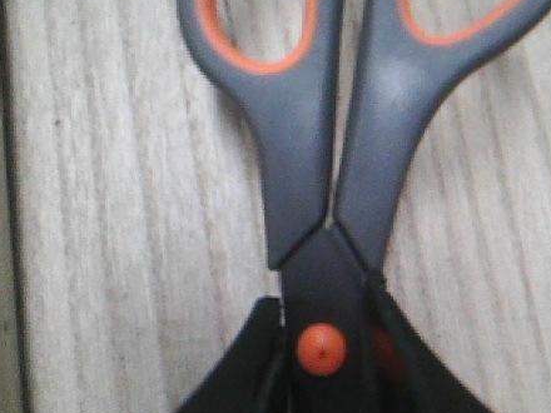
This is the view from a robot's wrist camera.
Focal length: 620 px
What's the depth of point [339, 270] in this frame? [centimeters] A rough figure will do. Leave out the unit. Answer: 11
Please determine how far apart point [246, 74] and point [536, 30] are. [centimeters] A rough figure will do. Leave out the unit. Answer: 10
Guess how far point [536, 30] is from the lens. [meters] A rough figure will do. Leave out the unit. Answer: 0.17
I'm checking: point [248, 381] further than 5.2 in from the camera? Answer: no
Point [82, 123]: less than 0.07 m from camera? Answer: no
